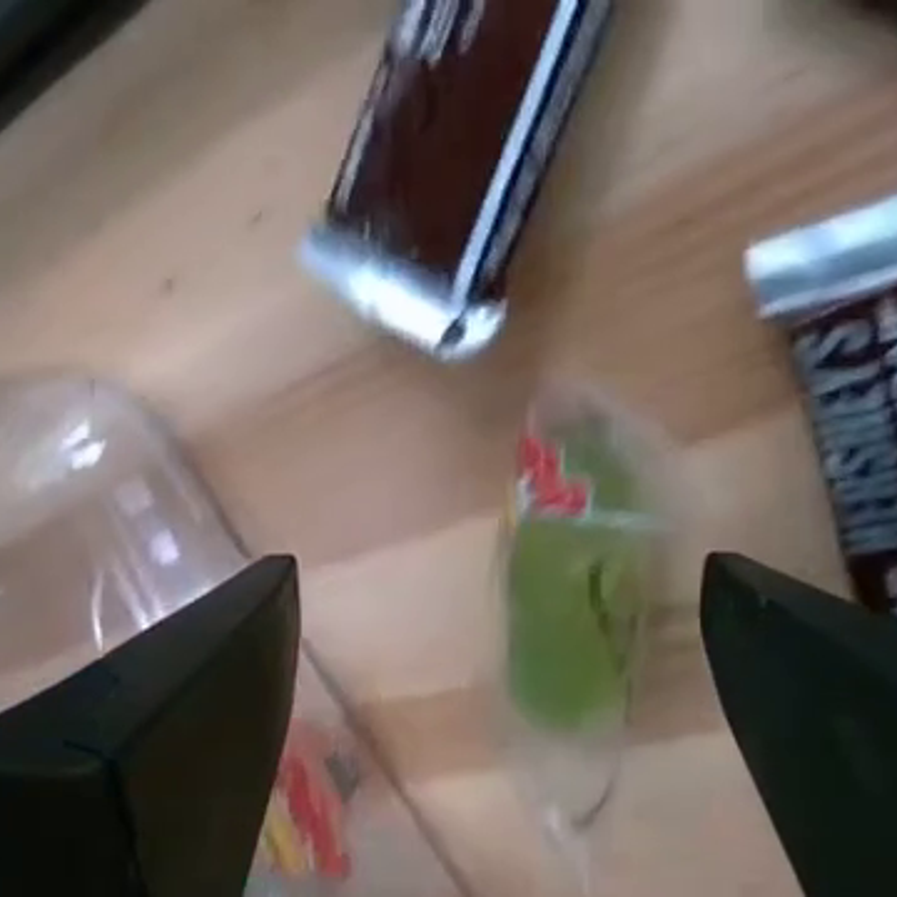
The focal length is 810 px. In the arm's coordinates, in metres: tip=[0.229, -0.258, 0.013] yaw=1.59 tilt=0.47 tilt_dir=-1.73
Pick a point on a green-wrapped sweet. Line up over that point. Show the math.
Green-wrapped sweet: pixel (584, 586)
Where the gripper would land: (557, 540)
Offset right in the image: about 0.005 m
Offset up in the image: about -0.007 m
Image right, in the arm's axes = (cos(yaw), sin(yaw)) = (cos(1.59), sin(1.59)) = (-0.019, 1.000)
Image up, in the arm's axes = (-sin(yaw), cos(yaw)) = (-1.000, -0.019)
Move = offset right * image right + offset up * image up = 0.005 * (-0.019, 1.000) + (-0.007) * (-1.000, -0.019) = (0.007, 0.005) m
New position = tip + move = (0.229, -0.258) + (0.007, 0.005) = (0.236, -0.253) m
Distance to move = sqrt(0.007^2 + 0.005^2) = 0.009 m
Lined up already (within 0.02 m)? 0.009 < 0.02, so yes
